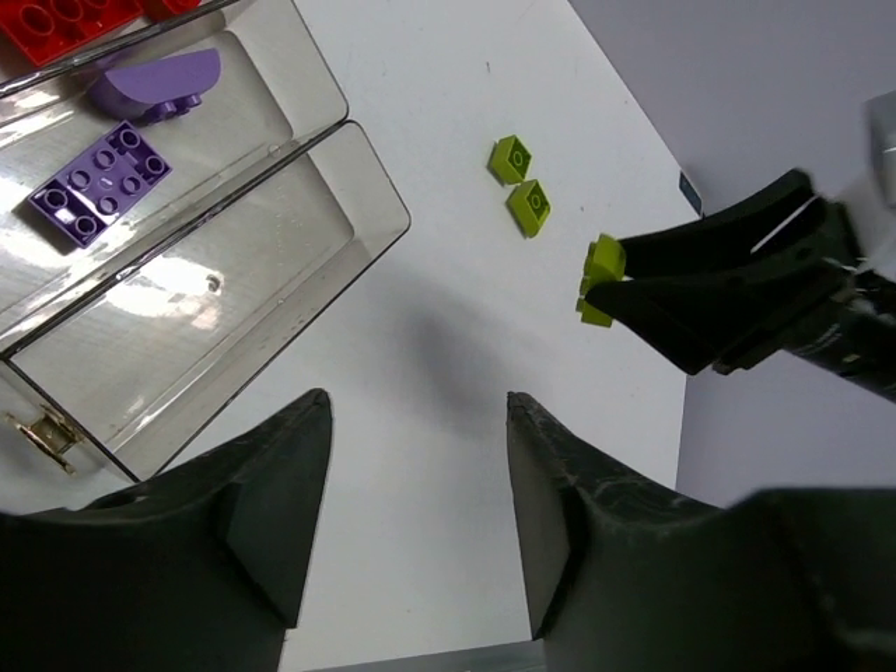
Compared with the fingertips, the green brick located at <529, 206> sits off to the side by 0.09 m right.
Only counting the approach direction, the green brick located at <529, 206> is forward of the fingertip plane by 0.36 m.
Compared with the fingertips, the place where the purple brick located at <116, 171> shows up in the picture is higher.
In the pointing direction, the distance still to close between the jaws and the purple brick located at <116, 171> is 0.16 m.
